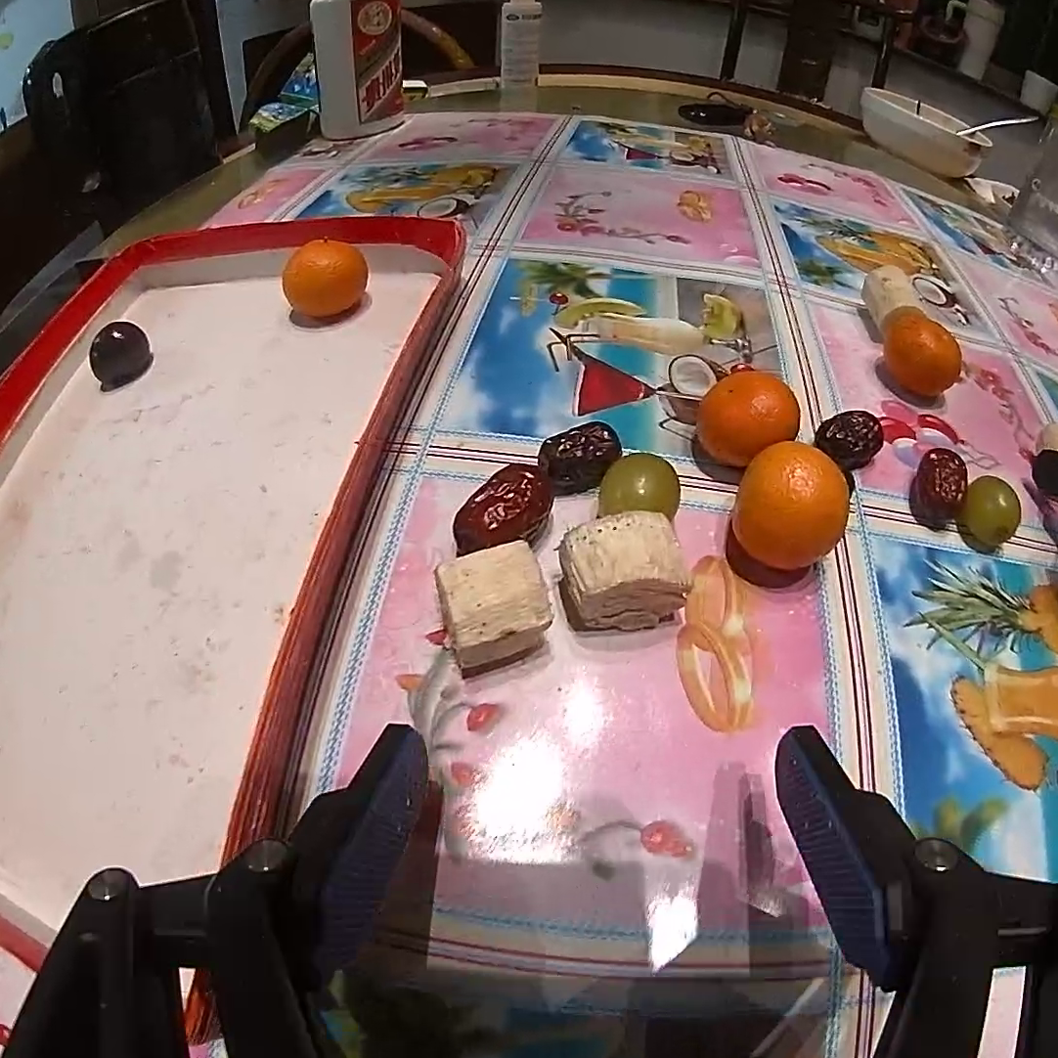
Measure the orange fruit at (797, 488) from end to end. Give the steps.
Real span: about 3.6 cm
Endpoints: (771, 567), (812, 446)
Span in the image = sqrt((812 - 771)^2 + (567 - 446)^2) = 128 px
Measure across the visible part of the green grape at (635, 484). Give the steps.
Real span: about 2.2 cm
Endpoints: (601, 482), (680, 487)
Span in the image = sqrt((680 - 601)^2 + (487 - 482)^2) = 79 px
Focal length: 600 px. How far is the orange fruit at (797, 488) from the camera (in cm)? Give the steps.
Distance = focal length * real span / span in the image = 600 * 3.6 / 128 = 16.9 cm
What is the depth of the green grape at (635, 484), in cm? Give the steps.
Distance = focal length * real span / span in the image = 600 * 2.2 / 79 = 16.7 cm
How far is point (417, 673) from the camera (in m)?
0.151
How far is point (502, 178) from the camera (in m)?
0.323
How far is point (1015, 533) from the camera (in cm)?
19.9
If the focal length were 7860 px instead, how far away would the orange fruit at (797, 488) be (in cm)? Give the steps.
Distance = focal length * real span / span in the image = 7860 * 3.6 / 128 = 221.1 cm
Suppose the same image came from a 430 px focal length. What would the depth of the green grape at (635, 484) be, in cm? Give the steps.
Distance = focal length * real span / span in the image = 430 * 2.2 / 79 = 12.0 cm
